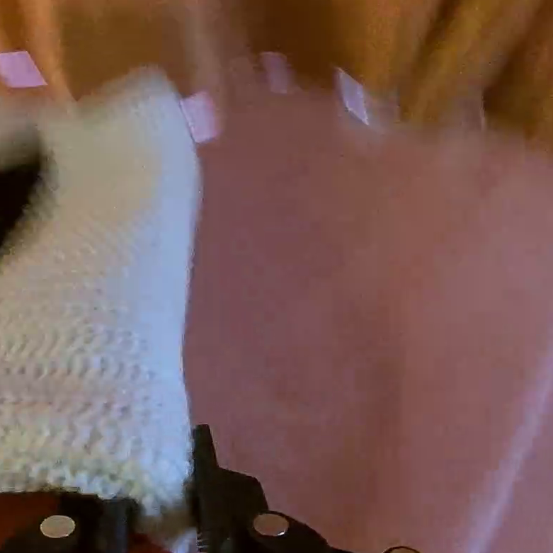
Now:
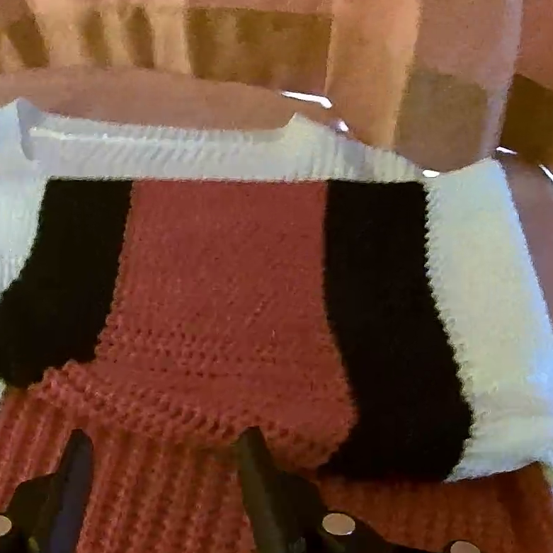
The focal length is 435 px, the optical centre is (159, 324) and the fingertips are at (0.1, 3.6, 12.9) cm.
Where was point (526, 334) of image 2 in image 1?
[109, 291]
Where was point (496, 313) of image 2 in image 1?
[72, 264]
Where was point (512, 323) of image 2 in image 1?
[88, 276]
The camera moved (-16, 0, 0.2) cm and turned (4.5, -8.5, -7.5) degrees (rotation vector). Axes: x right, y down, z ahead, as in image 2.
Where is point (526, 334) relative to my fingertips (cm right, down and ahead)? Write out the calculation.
Same point in image 1: (109, 291)
Lens distortion: too large to triangulate
Depth ~ 14.9 cm
Right of the camera ~ 17.2 cm
Down from the camera ~ 0.5 cm
Offset = (right, down, depth) - fingertips = (17.2, 0.5, 14.9) - (0.1, 3.6, 12.9) = (17.1, -3.1, 2.0) cm
Between the fingers? no
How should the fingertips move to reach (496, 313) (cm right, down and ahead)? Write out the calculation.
Same point in image 1: (72, 264)
Lens distortion: too large to triangulate
Depth ~ 15.9 cm
Right of the camera ~ 15.9 cm
Down from the camera ~ -0.5 cm
Offset = (right, down, depth) - fingertips = (15.9, -0.5, 15.9) - (0.1, 3.6, 12.9) = (15.8, -4.1, 3.0) cm
Between the fingers? no
